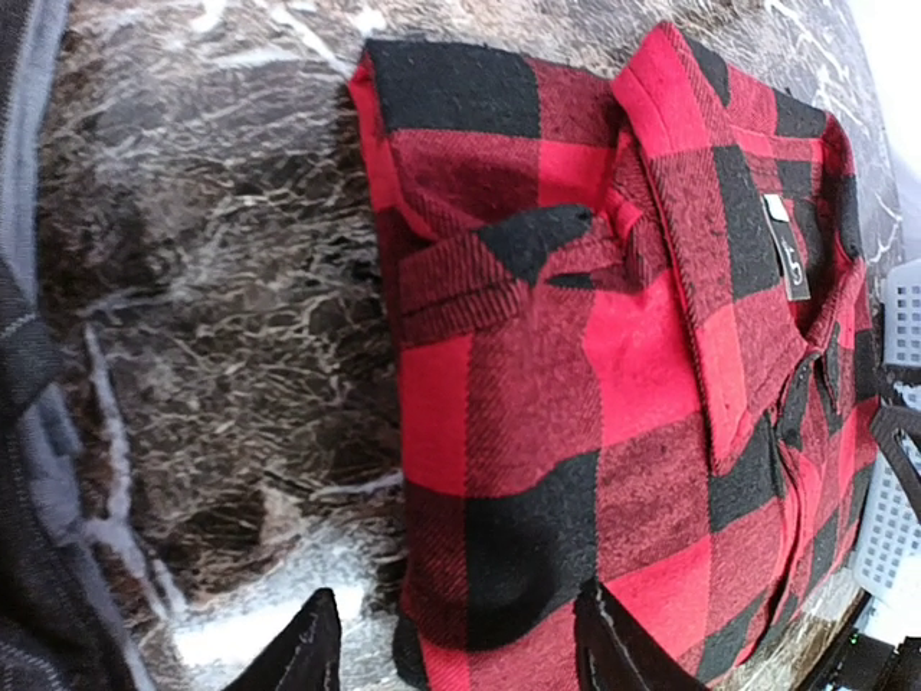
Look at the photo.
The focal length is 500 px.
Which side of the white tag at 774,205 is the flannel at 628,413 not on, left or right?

Right.

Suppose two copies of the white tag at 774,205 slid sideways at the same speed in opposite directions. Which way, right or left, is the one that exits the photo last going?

Left.

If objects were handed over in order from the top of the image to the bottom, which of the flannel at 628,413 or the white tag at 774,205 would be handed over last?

The flannel.

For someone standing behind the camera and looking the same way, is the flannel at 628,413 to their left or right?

Right.

